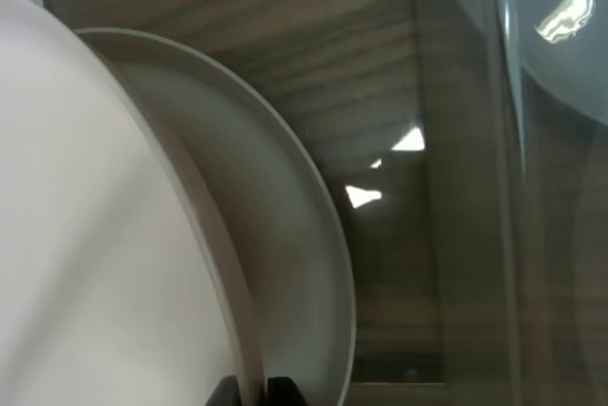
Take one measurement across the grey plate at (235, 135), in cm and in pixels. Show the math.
Physical span ≈ 14.6 cm
Edge pixels: (162, 38), (348, 378)
Span in the image = √((348 - 162)² + (378 - 38)²) = 388 px
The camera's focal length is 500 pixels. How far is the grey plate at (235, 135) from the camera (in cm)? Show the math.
Depth = focal length × physical span / span in the image = 500 × 14.6 / 388 = 18.8 cm
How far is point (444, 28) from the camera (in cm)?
16.3
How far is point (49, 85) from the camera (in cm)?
12.2
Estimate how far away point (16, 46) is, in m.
0.121
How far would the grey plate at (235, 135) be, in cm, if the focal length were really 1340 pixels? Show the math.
Depth = focal length × physical span / span in the image = 1340 × 14.6 / 388 = 50.4 cm
